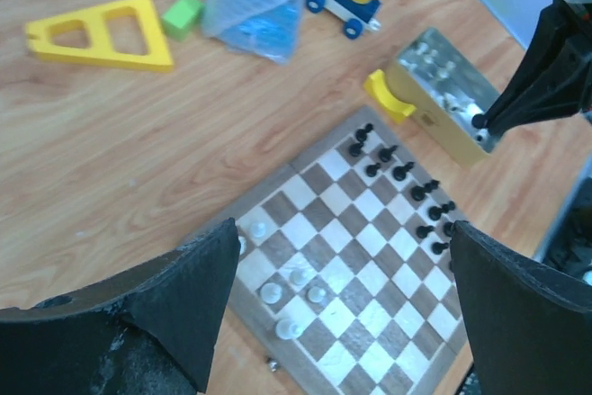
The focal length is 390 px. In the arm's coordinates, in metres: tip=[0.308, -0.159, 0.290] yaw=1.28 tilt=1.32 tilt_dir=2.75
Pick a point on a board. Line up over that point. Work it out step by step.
Board: pixel (379, 343)
Spot straight below the gripper: (249, 300)
Gap right in the image ≈ 0.138 m
Gap up in the image ≈ -0.036 m
Image right, in the arm's axes = (cos(yaw), sin(yaw)) = (cos(1.28), sin(1.28)) = (0.287, 0.958)
Image up, in the arm's axes = (-sin(yaw), cos(yaw)) = (-0.958, 0.287)
Move = gap right × image right + gap up × image up = 0.138 × (0.287, 0.958) + (-0.036) × (-0.958, 0.287) = (0.074, 0.122) m
Target = tip + move = (0.308, -0.159) + (0.074, 0.122) = (0.382, -0.037) m
Length of the move = √(0.074² + 0.122²) = 0.143 m
Lined up already (within 0.02 m)? 0.143 ≥ 0.02, so no
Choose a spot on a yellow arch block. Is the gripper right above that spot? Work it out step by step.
Yellow arch block: pixel (398, 109)
Spot straight below the gripper: (249, 300)
Gap right in the image ≈ 0.177 m
Gap up in the image ≈ 0.265 m
Image right, in the arm's axes = (cos(yaw), sin(yaw)) = (cos(1.28), sin(1.28)) = (0.287, 0.958)
Image up, in the arm's axes = (-sin(yaw), cos(yaw)) = (-0.958, 0.287)
Move = gap right × image right + gap up × image up = 0.177 × (0.287, 0.958) + 0.265 × (-0.958, 0.287) = (-0.203, 0.246) m
Target = tip + move = (0.308, -0.159) + (-0.203, 0.246) = (0.105, 0.087) m
Length of the move = √((-0.203)² + 0.246²) = 0.319 m
Lined up (within 0.02 m)? 0.319 ≥ 0.02, so no
